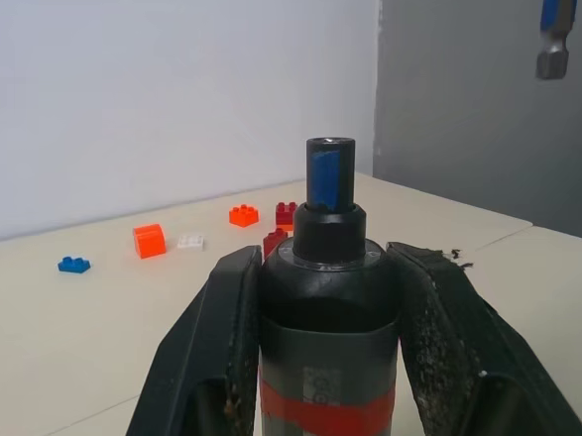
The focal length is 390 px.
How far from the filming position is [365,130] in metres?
0.868

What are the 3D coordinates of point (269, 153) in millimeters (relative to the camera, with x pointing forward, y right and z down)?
(752, -42, -124)

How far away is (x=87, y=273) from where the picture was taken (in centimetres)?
44.2

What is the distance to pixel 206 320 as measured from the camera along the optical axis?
0.067 meters

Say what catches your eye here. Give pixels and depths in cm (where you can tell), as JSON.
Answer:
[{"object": "red band", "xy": [325, 415]}, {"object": "open socket", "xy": [331, 171], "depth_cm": 8.2}]

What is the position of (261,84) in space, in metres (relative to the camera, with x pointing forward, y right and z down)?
(0.705, -0.054, -0.240)

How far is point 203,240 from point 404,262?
451 mm

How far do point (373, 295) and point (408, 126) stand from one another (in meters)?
0.790

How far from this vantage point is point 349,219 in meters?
0.084

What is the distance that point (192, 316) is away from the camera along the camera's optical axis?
0.070m

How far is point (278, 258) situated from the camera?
9.0cm

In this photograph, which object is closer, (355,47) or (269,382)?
(269,382)

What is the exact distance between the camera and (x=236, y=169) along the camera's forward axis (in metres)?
0.725

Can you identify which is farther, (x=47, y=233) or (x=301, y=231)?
(x=47, y=233)

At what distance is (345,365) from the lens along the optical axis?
0.267 feet

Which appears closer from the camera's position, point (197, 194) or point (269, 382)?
point (269, 382)

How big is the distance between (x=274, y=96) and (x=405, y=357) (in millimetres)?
691

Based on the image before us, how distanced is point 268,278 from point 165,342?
1.09 inches
